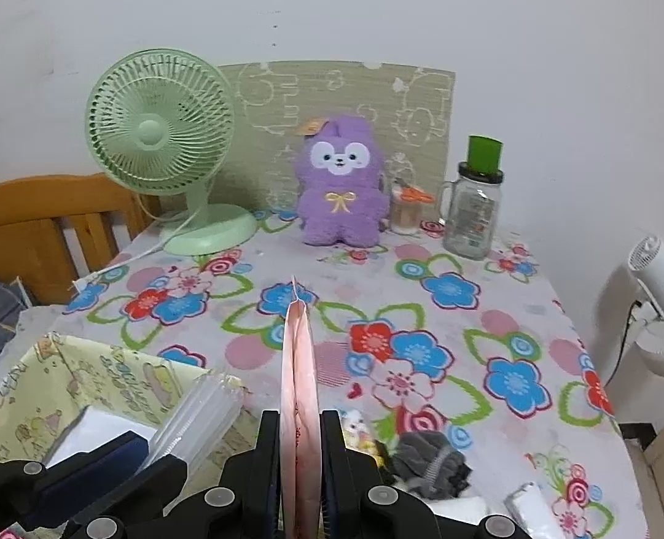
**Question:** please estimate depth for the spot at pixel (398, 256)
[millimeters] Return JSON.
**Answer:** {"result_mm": 563}

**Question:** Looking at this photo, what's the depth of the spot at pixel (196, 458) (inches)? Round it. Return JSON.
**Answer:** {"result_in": 5}

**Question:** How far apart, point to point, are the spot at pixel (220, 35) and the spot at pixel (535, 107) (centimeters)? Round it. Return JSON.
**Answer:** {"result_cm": 56}

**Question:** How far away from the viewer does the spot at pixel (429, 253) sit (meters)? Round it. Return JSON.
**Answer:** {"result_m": 0.58}

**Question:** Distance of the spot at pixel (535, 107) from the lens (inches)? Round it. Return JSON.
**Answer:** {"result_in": 22}

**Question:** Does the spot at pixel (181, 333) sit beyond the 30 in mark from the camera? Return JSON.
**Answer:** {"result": false}

